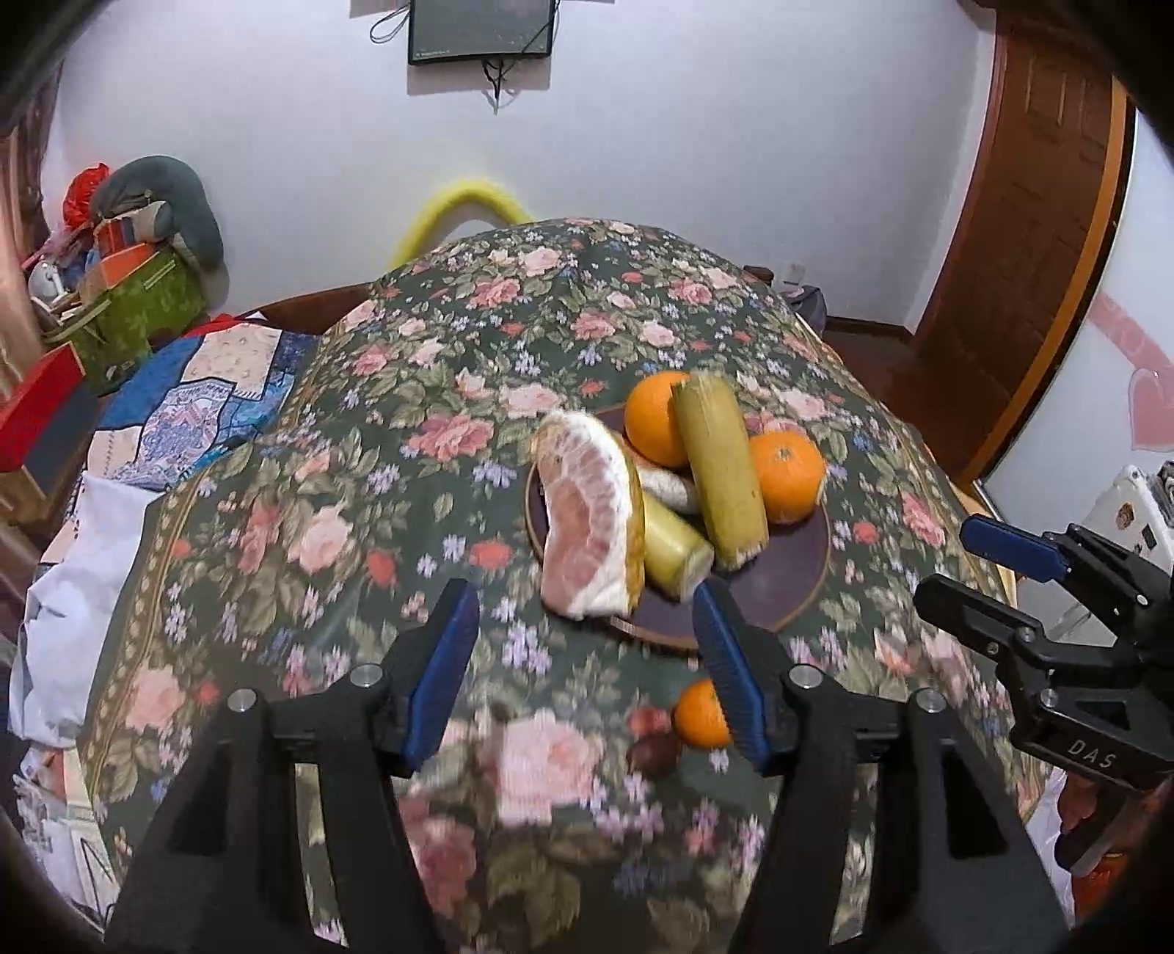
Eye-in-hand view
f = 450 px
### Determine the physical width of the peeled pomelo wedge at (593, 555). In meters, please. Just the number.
0.050

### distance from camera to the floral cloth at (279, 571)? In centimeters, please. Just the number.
21.3

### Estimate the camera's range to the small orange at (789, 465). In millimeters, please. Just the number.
254

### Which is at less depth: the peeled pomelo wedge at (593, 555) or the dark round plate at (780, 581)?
peeled pomelo wedge

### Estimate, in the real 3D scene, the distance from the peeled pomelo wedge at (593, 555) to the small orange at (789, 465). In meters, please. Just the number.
0.133

